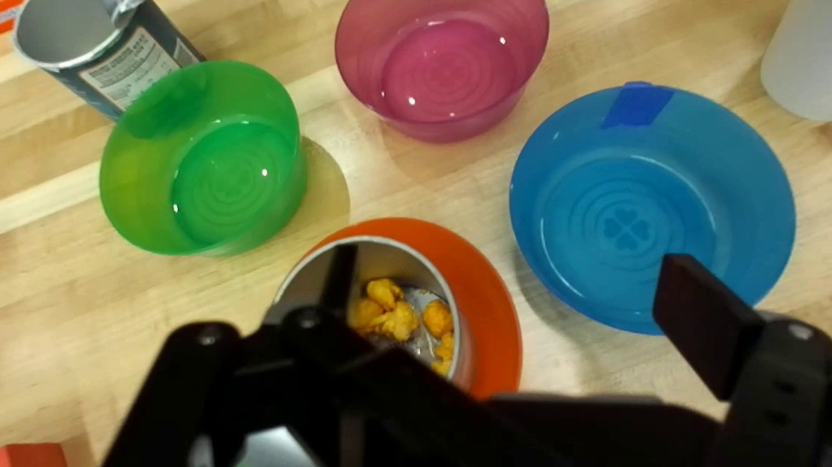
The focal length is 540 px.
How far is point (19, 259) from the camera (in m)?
0.355
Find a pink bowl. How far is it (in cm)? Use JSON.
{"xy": [444, 51], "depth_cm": 35.4}
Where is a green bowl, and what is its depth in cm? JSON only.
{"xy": [228, 177], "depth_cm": 34.8}
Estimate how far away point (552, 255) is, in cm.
28.9
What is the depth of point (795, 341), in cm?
10.8
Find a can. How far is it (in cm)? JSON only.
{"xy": [370, 258], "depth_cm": 24.7}
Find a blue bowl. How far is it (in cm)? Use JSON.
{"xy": [623, 214], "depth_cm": 28.9}
